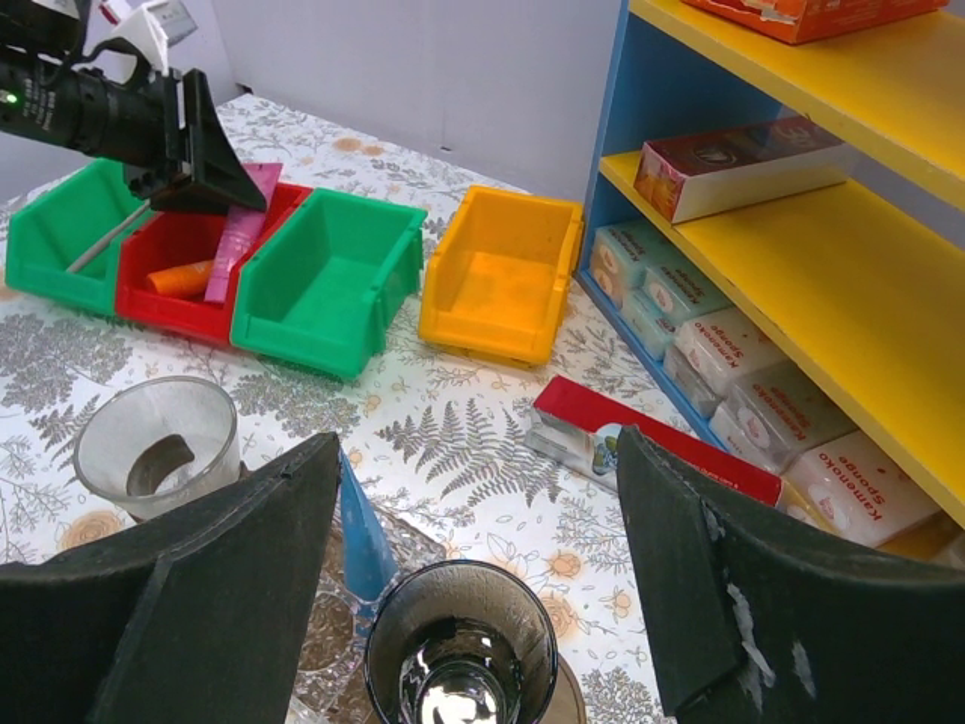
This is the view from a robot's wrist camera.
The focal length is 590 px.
Sideways distance, fingertips to the toothpaste box at pixel (691, 177)?
[A] 15.2 cm to the right
[B] 15.2 cm to the left
Answer: [A]
Moving forward 14 cm along where it's aimed, does the hand stay short of the toothpaste box at pixel (691, 177)?
[A] No
[B] Yes
Answer: [B]
